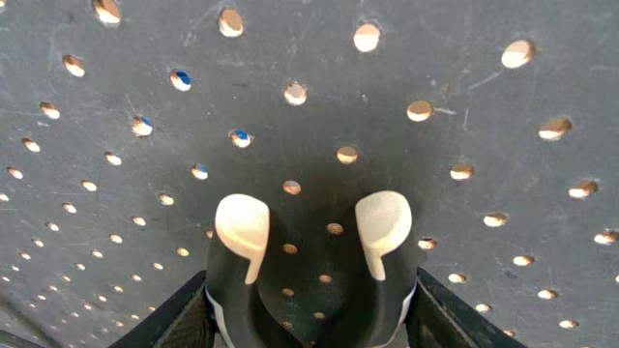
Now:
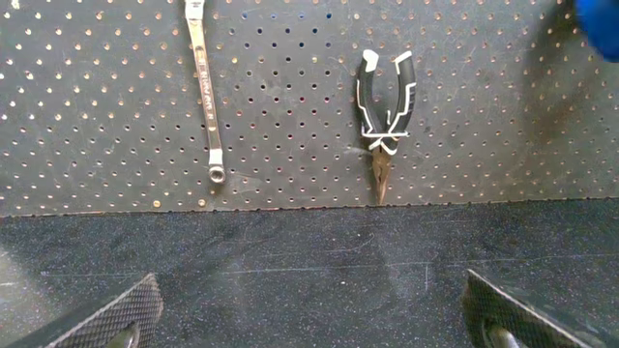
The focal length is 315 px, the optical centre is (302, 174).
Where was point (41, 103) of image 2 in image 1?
out of view
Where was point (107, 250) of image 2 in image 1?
out of view
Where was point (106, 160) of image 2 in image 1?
out of view
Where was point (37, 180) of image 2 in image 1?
out of view
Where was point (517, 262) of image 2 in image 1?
out of view
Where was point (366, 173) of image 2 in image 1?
out of view
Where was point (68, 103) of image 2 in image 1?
out of view
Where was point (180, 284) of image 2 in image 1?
out of view
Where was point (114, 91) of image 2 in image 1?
out of view
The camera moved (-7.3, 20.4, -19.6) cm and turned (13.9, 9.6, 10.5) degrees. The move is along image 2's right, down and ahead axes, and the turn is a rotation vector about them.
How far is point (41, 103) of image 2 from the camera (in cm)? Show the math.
Same point in image 1: out of view, so can't triangulate
Depth by eye ≈ 30.8 cm
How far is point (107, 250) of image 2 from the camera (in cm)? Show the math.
Same point in image 1: out of view, so can't triangulate
Depth by eye ≈ 31.6 cm
